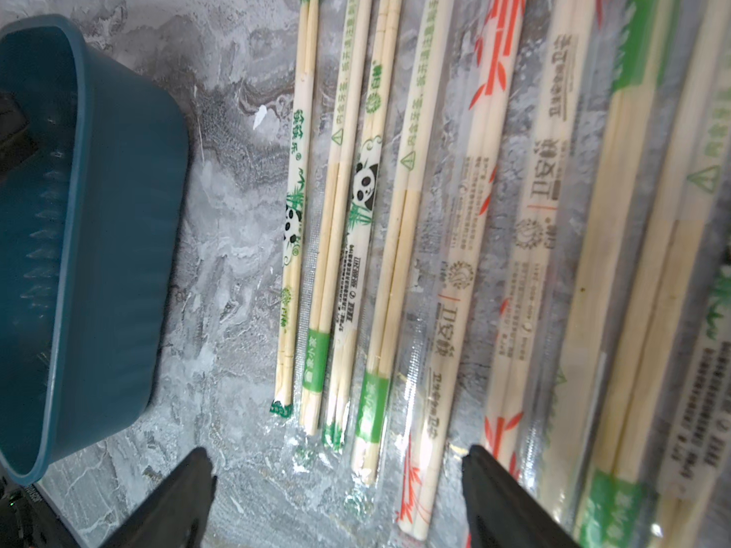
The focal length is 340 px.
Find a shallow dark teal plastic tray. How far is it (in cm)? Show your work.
Position in the image: (74, 226)
Endpoints: (57, 459), (91, 48)
Size in the image = sqrt((91 - 57)**2 + (459 - 48)**2) = 412 px
Physical size ~ 19.8 cm
Distance = focal length * physical size / size in the image = 340 * 19.8 / 412 = 16.3 cm
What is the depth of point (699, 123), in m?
0.092
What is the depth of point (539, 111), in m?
0.112
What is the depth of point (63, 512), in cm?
31.8
